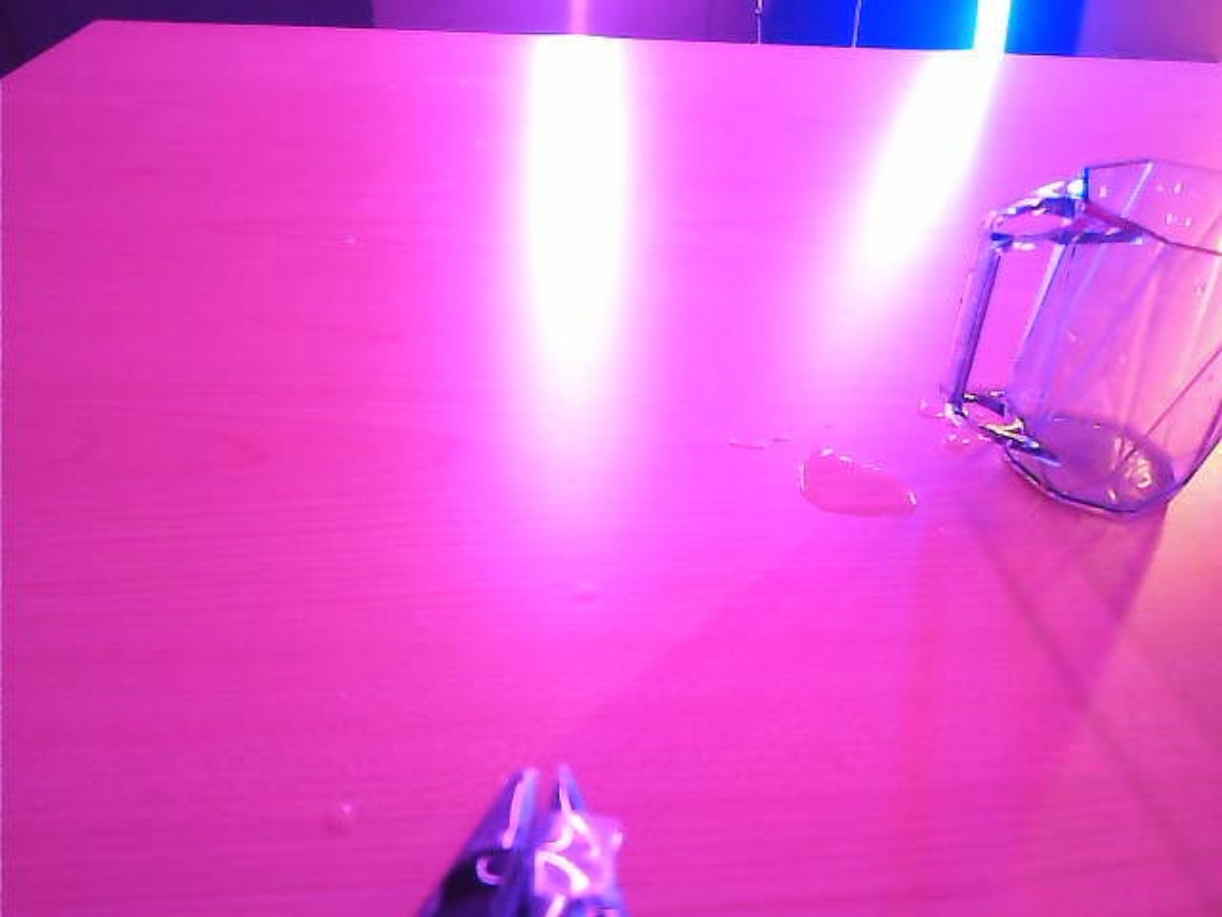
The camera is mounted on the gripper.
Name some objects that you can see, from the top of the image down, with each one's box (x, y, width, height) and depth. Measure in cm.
- clear plastic pitcher: [945, 160, 277, 354]; 28.5 cm
- water puddle: [916, 397, 29, 23]; 35.8 cm
- water puddle: [943, 430, 42, 21]; 34.3 cm
- water puddle: [800, 449, 116, 67]; 31.9 cm

